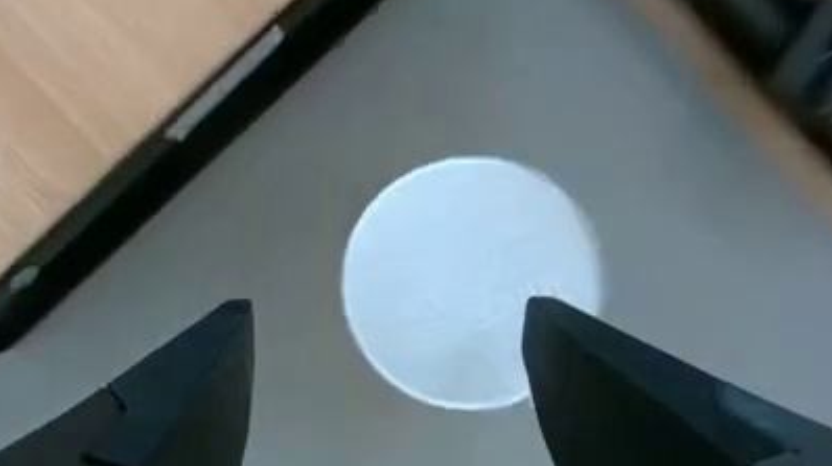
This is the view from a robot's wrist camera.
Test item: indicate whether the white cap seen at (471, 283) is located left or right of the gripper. right
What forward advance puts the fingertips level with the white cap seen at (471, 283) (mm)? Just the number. 65
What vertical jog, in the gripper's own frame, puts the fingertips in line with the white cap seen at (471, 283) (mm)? down 22
